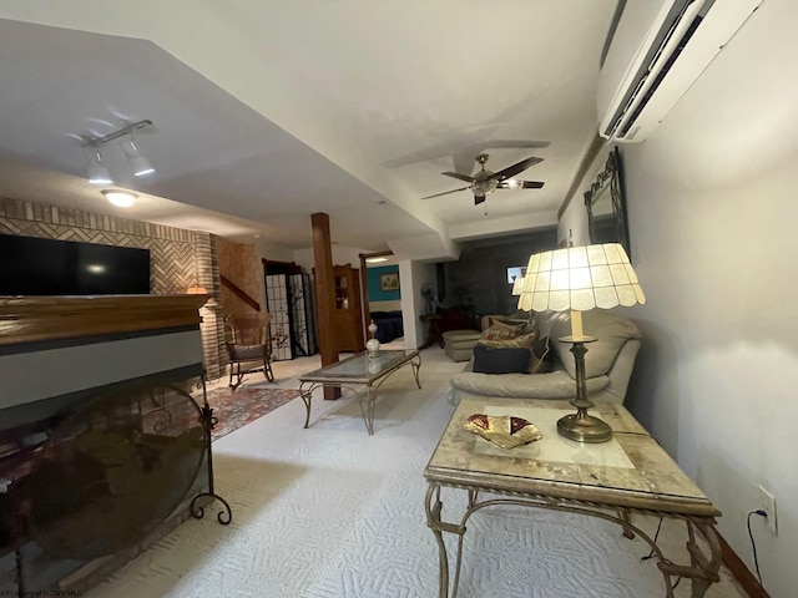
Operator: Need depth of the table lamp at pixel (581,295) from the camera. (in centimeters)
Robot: 148 centimetres
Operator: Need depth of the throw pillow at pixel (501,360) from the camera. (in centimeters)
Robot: 273 centimetres
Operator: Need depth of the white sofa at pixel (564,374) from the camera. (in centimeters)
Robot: 232 centimetres
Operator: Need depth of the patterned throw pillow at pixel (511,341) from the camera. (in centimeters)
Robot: 309 centimetres
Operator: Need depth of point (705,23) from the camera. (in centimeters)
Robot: 139 centimetres
